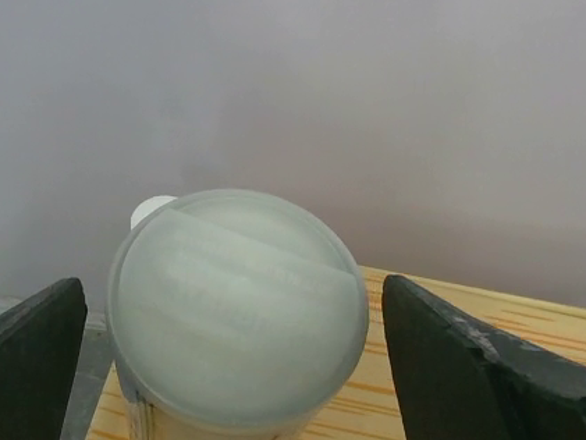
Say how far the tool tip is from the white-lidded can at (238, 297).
About 1.2 centimeters straight-line.
